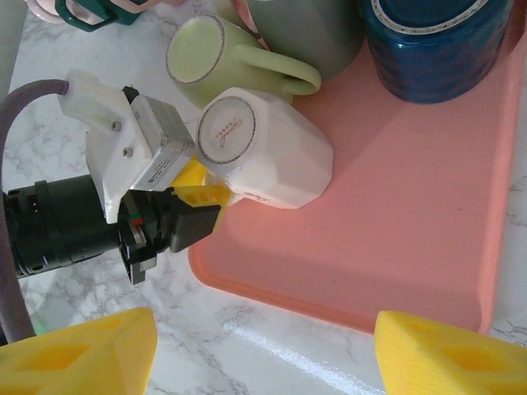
**With scissors working down from the picture's top, which of the white mug at column 272, row 157 or the pale green mug at column 216, row 60 do they reach first?**
the pale green mug

**If a waterline drawn on the image rose steadily from its bottom edge, which of the white mug at column 272, row 157 or the pale green mug at column 216, row 60 would it reach first?**
the white mug

**In a left-right mirrored copy of this photo, which side shows the pink tray at column 395, row 239, left or right?**
left

